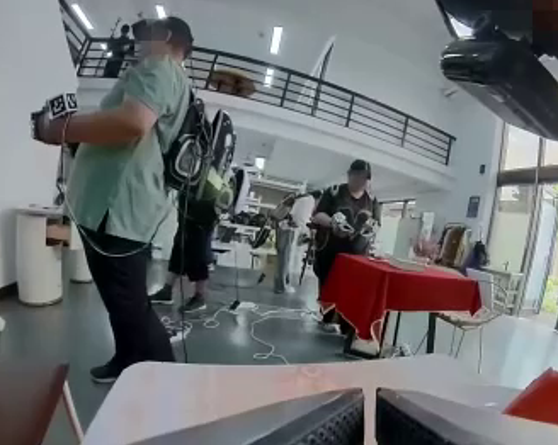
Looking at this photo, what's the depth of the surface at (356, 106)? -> About 480.4 centimeters.
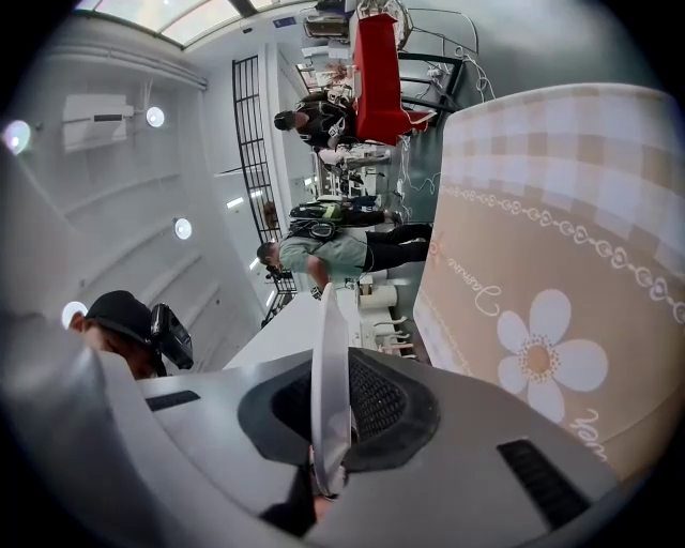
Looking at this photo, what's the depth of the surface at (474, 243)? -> About 25.7 centimeters.
